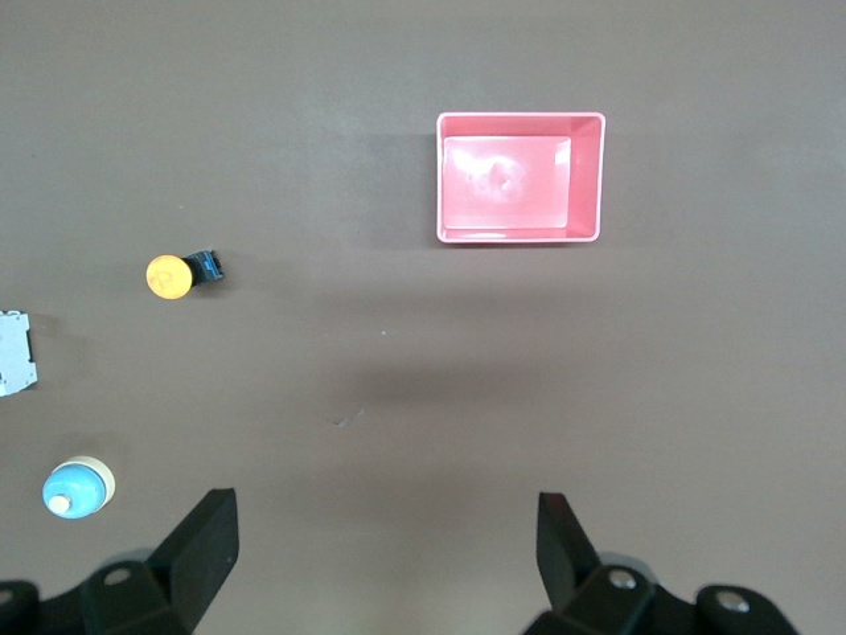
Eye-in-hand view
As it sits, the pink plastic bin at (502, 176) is 0.057 m tall.
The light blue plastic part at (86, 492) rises 0.046 m from the table.
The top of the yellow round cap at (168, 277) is 0.079 m above the table.
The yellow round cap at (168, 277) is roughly 0.039 m across.
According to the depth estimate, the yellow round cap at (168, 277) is 0.443 m from the camera.
